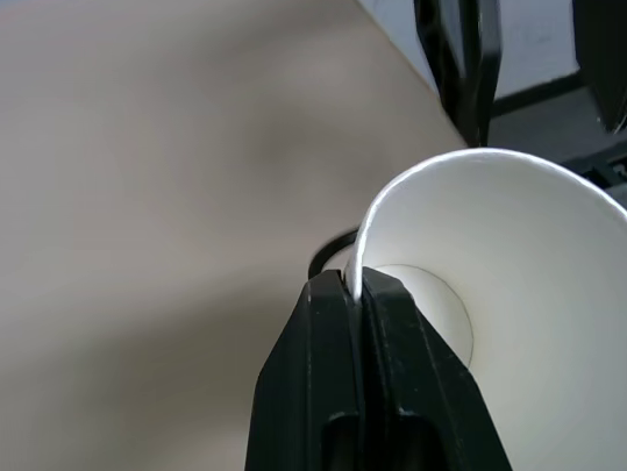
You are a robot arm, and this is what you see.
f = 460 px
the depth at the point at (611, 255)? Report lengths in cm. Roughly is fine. about 10 centimetres
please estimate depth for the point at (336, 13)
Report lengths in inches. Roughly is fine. about 18 inches
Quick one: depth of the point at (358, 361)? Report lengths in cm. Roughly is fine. about 7 centimetres
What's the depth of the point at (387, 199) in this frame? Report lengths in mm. about 92 millimetres
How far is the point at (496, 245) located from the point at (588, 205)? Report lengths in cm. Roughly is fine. about 3 centimetres
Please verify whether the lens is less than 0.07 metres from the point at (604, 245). no
